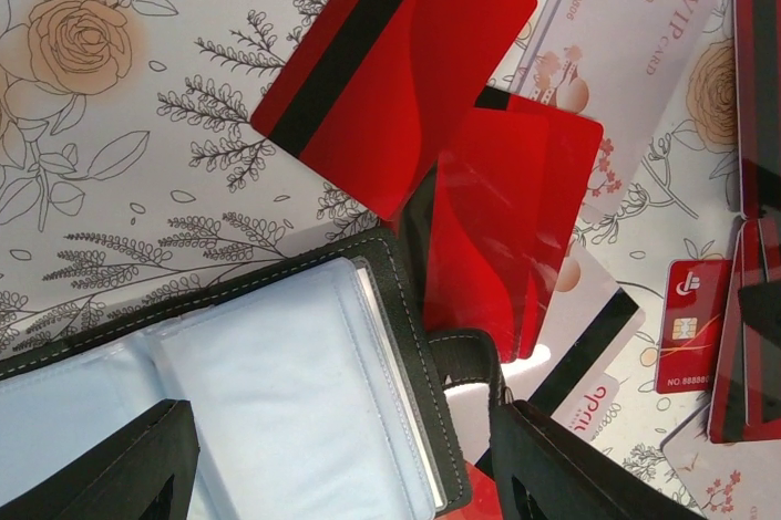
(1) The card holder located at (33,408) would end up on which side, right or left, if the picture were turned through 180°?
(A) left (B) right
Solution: B
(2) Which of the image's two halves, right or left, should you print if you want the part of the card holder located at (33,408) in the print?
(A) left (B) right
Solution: A
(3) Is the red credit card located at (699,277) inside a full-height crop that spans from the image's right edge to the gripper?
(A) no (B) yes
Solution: B
